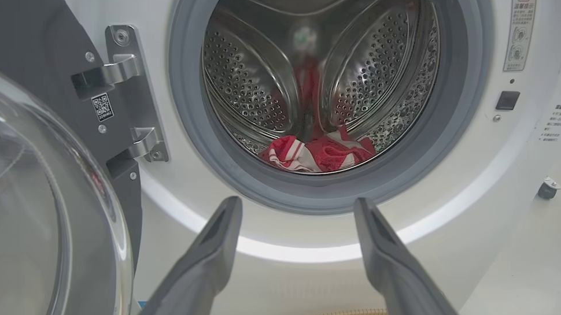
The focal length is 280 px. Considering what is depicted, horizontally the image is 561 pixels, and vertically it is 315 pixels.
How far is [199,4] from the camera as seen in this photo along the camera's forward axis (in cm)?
23.3

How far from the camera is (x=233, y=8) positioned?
539mm

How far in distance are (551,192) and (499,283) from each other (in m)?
0.505

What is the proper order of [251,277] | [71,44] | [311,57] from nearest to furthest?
[71,44] → [251,277] → [311,57]

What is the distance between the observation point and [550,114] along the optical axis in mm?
269

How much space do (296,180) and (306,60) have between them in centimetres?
32.5

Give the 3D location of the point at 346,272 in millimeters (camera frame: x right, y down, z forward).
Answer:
(98, 170, 408)

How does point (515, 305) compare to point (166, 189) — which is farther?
point (515, 305)

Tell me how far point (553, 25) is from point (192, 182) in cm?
39.9

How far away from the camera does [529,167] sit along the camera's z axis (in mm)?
307

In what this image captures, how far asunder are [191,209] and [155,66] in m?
0.174

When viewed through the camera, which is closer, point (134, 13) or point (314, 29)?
point (134, 13)

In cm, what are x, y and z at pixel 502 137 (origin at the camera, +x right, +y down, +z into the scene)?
(25.6, -2.3, 30.3)

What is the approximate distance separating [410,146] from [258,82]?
391mm

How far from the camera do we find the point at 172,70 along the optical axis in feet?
0.859

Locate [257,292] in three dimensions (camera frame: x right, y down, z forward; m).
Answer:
(-0.035, 0.206, 0.430)

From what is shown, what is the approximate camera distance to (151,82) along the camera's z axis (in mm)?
271

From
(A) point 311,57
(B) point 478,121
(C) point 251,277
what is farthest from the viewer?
(A) point 311,57

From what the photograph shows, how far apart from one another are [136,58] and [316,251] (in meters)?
0.316

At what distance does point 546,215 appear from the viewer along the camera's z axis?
762 mm

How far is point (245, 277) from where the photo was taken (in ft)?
1.336

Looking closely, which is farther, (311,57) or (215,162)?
(311,57)

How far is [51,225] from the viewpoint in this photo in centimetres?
19.1
